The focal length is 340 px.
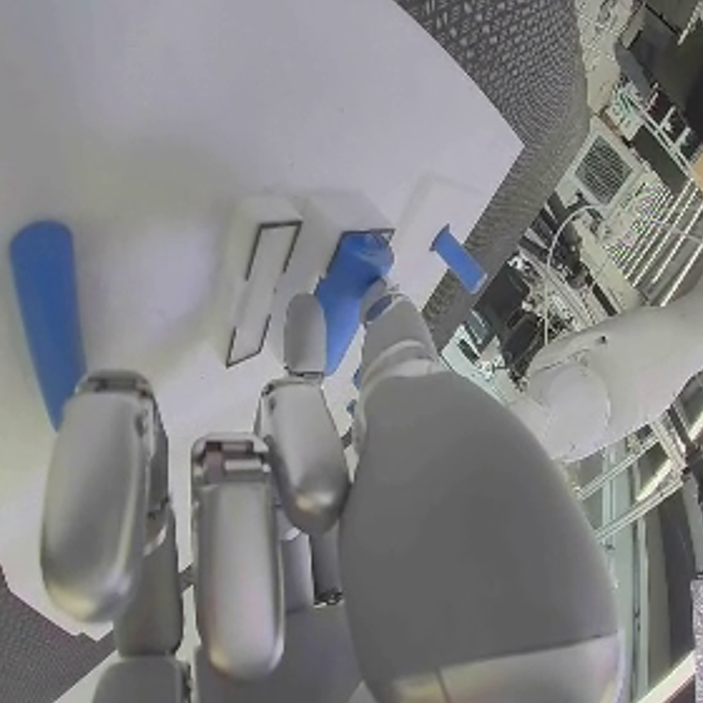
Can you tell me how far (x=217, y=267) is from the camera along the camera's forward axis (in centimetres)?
11.2

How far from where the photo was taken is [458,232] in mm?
279

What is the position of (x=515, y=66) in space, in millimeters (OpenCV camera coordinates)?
(100, -147, 173)

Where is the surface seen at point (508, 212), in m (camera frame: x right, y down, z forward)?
(0.194, -0.144, 0.387)

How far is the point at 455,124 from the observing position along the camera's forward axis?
169mm

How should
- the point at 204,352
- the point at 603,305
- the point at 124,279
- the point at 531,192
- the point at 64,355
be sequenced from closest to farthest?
the point at 64,355 < the point at 124,279 < the point at 204,352 < the point at 531,192 < the point at 603,305

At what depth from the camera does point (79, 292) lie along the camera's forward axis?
0.075m

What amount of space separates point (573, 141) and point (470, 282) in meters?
0.402

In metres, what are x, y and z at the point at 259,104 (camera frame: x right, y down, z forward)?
(-0.026, -0.057, 0.086)

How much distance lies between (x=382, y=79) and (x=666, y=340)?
401 millimetres

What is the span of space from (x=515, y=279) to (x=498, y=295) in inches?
4.53

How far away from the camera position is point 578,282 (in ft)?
2.184

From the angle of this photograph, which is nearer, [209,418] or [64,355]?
[64,355]

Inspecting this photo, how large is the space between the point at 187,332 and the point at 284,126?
6.7cm

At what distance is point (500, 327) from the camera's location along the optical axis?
5.439ft

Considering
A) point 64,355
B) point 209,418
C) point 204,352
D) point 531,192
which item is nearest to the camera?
point 64,355

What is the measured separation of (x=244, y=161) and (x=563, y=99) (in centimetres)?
34.8

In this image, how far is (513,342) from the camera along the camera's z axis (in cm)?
162.0

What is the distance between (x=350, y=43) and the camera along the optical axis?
9.4 cm

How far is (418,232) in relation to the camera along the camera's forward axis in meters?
0.217

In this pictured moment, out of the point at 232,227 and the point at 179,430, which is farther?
the point at 179,430

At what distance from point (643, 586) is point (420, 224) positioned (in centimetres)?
248.5

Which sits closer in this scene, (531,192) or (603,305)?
(531,192)
